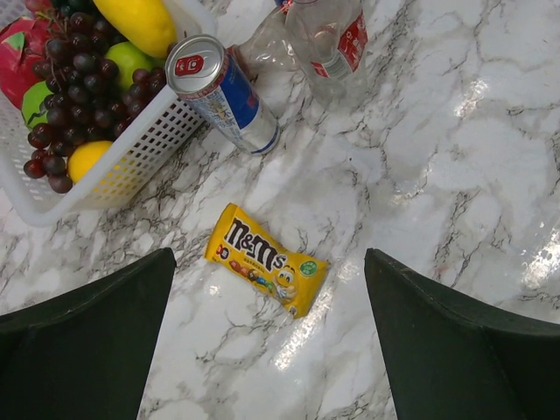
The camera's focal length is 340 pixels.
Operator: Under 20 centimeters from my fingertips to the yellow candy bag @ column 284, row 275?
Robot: yes
